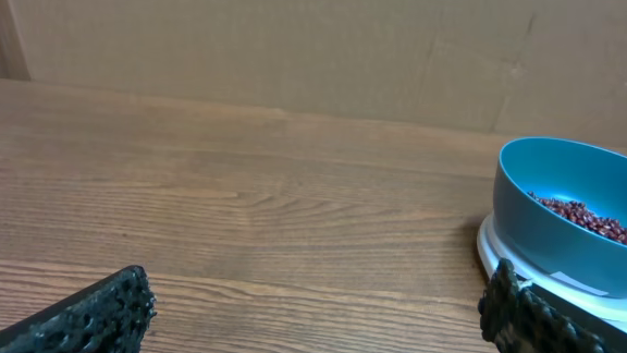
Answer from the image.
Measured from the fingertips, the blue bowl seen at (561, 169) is 36.6 centimetres away.
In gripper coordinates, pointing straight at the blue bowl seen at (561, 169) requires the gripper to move down.
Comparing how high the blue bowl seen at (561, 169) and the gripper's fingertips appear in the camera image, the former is higher.
